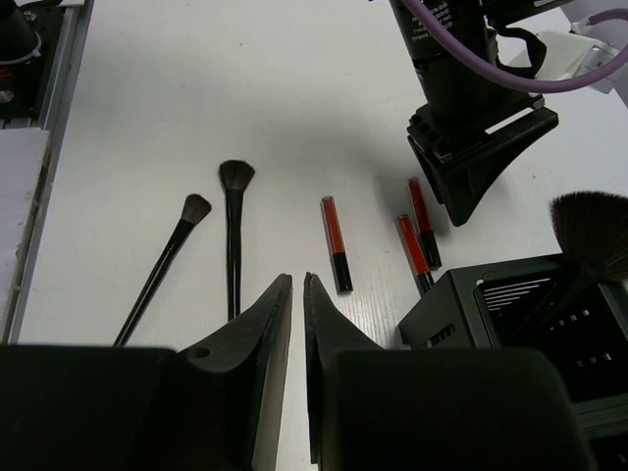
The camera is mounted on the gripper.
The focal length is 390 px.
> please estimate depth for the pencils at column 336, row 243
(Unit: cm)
About 37.9cm.
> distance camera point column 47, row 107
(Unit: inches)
About 17.8in.
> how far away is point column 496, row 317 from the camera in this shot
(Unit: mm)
About 325mm.
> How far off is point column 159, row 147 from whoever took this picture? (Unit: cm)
About 43.4cm.
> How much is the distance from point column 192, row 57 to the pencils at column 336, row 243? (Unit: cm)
About 33.2cm.
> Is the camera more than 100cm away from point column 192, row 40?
No.
